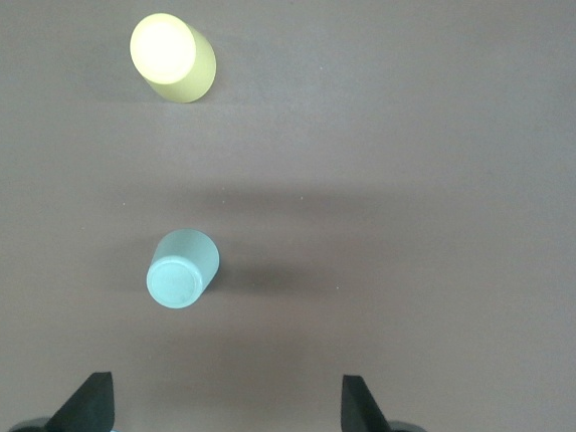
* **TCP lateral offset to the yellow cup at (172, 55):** left 6.0cm
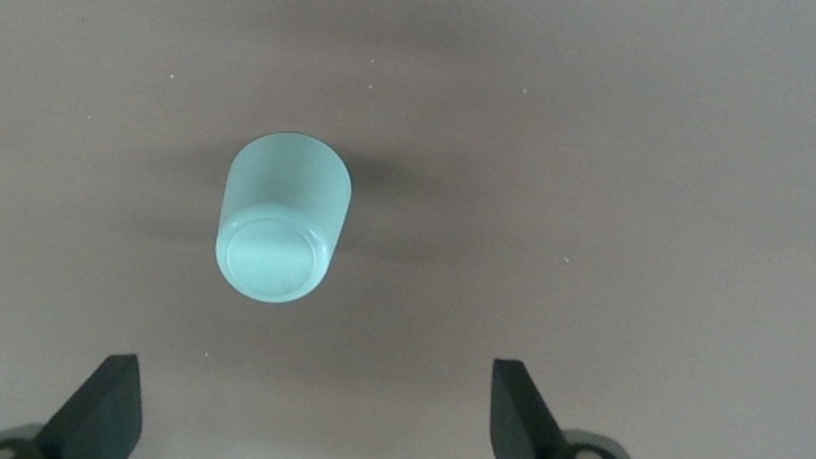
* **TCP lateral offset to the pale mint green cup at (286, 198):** left 2.5cm
